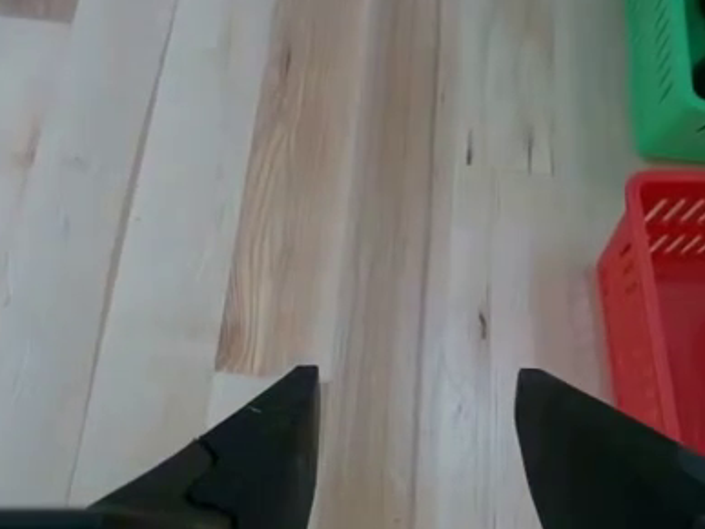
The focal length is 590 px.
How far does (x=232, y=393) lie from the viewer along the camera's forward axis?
222 mm

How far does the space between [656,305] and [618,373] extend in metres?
0.05

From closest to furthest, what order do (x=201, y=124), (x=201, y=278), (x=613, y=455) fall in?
(x=613, y=455) < (x=201, y=278) < (x=201, y=124)

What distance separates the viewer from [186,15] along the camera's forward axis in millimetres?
274

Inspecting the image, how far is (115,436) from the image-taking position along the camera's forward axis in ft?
0.70

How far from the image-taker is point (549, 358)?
0.23 m

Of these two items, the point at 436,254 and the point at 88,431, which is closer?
the point at 88,431

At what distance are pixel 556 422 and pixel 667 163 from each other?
0.710 feet

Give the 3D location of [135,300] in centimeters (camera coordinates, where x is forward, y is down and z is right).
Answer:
(23.1, 1.4, -8.4)

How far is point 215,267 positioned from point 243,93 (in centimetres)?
8.0

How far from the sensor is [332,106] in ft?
0.86

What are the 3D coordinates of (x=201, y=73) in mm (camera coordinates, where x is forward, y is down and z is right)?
(265, -83, -66)

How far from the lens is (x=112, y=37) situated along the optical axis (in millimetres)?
269

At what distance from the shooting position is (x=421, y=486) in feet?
0.70

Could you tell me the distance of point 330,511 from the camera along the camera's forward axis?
0.21 meters

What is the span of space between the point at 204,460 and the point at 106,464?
0.17 m

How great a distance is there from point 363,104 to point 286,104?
0.03m

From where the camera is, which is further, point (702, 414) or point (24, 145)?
point (24, 145)

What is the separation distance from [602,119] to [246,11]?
169mm

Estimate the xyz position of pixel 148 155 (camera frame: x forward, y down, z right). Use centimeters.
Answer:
(25.1, -4.5, -8.5)

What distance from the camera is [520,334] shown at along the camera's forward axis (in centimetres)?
23.5

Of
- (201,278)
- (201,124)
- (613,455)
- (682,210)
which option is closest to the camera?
(613,455)
